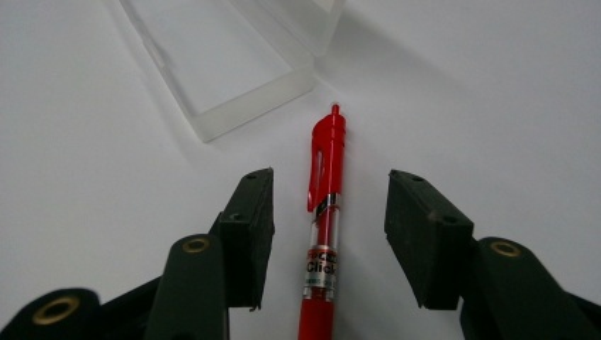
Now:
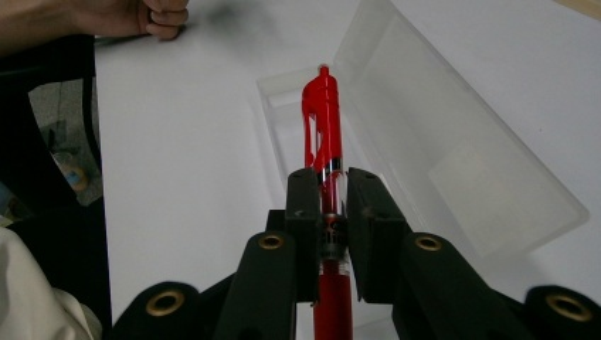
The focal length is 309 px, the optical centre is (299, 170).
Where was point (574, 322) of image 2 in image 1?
on the gripper
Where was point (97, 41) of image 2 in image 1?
out of view
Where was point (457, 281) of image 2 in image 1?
on the gripper
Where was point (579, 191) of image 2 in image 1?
out of view
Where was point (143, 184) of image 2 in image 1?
out of view
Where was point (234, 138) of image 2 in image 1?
[81, 16]
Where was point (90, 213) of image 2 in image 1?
out of view
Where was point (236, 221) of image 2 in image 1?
[93, 83]
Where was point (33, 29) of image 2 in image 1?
out of view
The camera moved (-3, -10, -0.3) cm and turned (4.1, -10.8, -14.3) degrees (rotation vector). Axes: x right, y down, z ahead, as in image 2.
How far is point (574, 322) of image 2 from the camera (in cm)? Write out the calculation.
In image 1: it moves with the camera, so can't triangulate
Depth ≈ 5.0 cm
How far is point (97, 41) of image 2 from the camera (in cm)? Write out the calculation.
In image 1: out of view, so can't triangulate
Depth ≈ 37.7 cm
